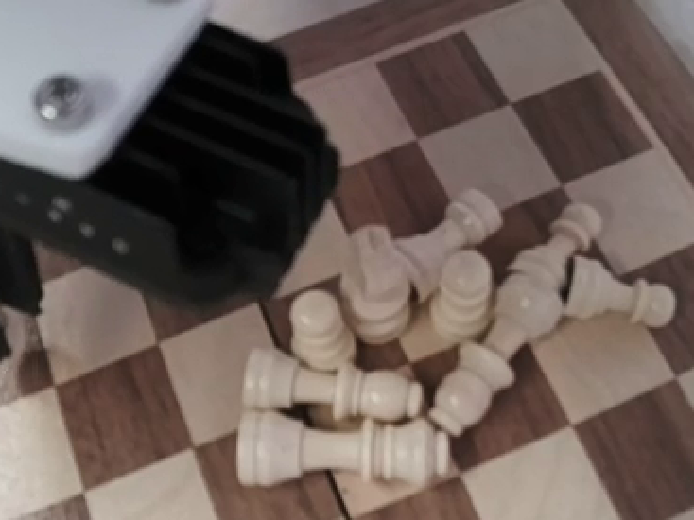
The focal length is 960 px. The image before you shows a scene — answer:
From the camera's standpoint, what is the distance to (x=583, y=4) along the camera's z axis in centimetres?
29.2

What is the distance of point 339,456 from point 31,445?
8.2 centimetres

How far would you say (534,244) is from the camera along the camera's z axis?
0.837 feet

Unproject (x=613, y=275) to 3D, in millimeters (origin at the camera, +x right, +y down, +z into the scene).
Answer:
(70, 4, 249)

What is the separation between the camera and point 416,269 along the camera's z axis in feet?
0.784

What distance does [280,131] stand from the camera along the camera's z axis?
0.122 metres

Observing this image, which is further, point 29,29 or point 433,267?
point 433,267

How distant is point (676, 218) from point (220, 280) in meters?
0.172

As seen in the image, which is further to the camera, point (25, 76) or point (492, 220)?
point (492, 220)

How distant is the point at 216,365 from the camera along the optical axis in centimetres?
24.6

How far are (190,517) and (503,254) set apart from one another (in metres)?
0.105

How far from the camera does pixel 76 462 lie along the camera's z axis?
23.7 centimetres

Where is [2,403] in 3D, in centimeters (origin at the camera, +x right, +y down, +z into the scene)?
(-9.1, 3.9, 24.6)

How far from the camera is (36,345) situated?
0.253 meters

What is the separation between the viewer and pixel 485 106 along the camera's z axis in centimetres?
27.7

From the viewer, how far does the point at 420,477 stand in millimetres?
216

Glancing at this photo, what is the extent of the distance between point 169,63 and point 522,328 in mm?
136

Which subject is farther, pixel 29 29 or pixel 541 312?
pixel 541 312

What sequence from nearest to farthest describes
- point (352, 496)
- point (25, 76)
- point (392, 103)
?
1. point (25, 76)
2. point (352, 496)
3. point (392, 103)

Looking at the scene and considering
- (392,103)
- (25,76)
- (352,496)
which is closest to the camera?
(25,76)

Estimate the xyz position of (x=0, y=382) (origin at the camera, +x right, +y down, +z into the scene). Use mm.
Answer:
(-93, 33, 249)

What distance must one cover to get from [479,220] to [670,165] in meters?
0.062

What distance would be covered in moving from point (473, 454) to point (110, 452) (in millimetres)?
90
